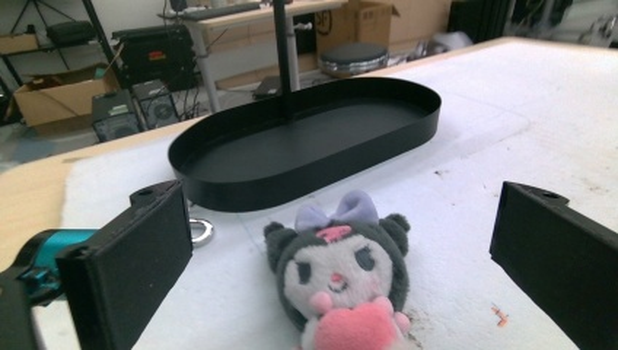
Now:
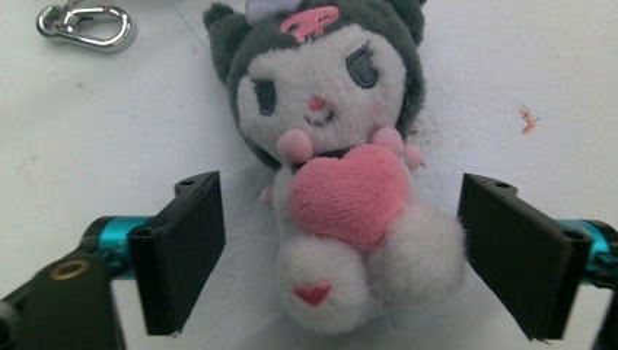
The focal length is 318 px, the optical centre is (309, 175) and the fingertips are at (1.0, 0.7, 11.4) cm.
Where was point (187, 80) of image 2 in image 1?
[242, 269]
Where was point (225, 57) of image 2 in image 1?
[276, 252]
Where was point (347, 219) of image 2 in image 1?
[354, 344]
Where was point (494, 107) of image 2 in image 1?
[471, 304]
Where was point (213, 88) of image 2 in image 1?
[261, 276]
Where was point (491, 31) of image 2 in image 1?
[460, 251]
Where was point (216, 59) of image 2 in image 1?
[269, 253]
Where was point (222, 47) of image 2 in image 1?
[276, 246]
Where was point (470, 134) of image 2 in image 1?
[455, 324]
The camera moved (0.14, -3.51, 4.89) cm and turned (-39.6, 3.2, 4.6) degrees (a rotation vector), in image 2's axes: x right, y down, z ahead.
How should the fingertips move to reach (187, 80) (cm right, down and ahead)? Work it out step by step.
In image 1: (242, 269)
Lens distortion: small
With the camera's turn undone = (242, 269) rotated by (39.6, -3.2, -4.6) degrees = (218, 46)
Shift in y = 46 - 80 = -34 px
Pixels from centre = 46 - 175 = -129 px
Depth = (focal length · move down - pixels from centre · move ahead) / shift = (318 · (-3.51) - (-129) · 4.89) / (-34) = (-1116.18 - (-630.81)) / (-34) = -485.37 / (-34) = 14.3 cm
Right of the camera = (x - centre x) · depth / focal length = (187 - 309) · 14.3 / 318 = -5.5 cm
Down from the camera = (y - centre y) · depth / focal length = (80 - 175) · 14.3 / 318 = -4.3 cm
Offset = (right, down, depth) - fingertips = (-5.5, -4.3, 14.3) - (1.0, 0.7, 11.4) = (-6.5, -5.0, 2.9) cm
Between the fingers? no
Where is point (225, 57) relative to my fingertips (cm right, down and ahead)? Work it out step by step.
In image 1: (276, 252)
Lens distortion: small
With the camera's turn undone = (276, 252) rotated by (39.6, -3.2, -4.6) degrees = (251, 24)
Shift in y = 24 - 57 = -33 px
Pixels from centre = 24 - 175 = -151 px
Depth = (focal length · move down - pixels from centre · move ahead) / shift = (318 · (-3.51) - (-151) · 4.89) / (-33) = (-1116.18 - (-738.39)) / (-33) = -377.79 / (-33) = 11.4 cm
Right of the camera = (x - centre x) · depth / focal length = (225 - 309) · 11.4 / 318 = -3.0 cm
Down from the camera = (y - centre y) · depth / focal length = (57 - 175) · 11.4 / 318 = -4.2 cm
Offset = (right, down, depth) - fingertips = (-3.0, -4.2, 11.4) - (1.0, 0.7, 11.4) = (-4.0, -4.9, 0.0) cm
Between the fingers? no
